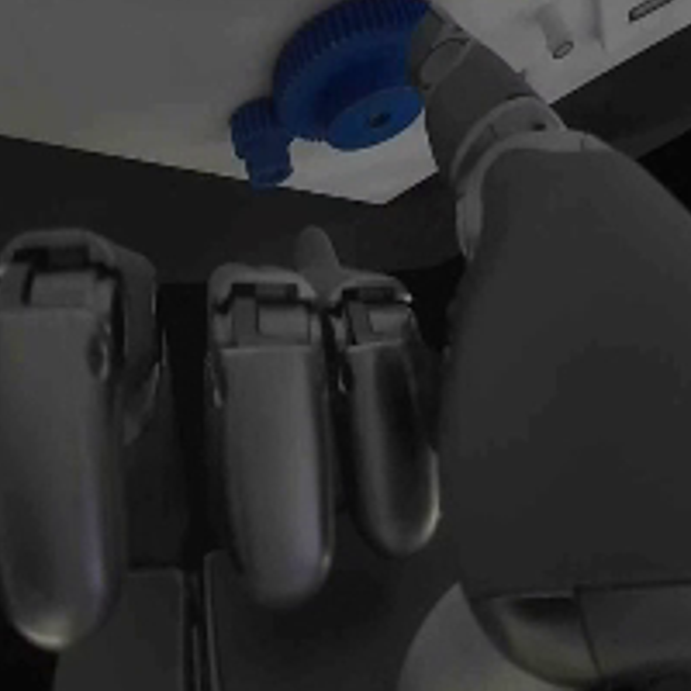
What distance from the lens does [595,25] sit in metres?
0.17

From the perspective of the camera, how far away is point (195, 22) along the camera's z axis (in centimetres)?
10.7

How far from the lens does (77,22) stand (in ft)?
0.30

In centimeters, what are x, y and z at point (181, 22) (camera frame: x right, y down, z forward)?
(-4.6, -6.4, 10.5)

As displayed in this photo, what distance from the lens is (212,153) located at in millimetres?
172

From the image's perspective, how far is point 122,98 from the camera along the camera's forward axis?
4.90 inches

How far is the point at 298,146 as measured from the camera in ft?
0.63

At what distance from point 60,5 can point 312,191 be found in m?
0.17

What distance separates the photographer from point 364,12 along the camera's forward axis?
11.8cm

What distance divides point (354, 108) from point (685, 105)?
0.41m

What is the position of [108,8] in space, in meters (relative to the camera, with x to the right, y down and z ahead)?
(-0.060, -0.060, 0.092)

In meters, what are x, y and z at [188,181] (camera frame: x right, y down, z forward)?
(-0.069, -0.054, 0.192)

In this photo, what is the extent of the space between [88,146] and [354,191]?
0.517 feet

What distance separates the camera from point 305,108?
14.2cm

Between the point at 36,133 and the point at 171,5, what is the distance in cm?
6.0

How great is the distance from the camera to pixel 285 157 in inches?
6.30
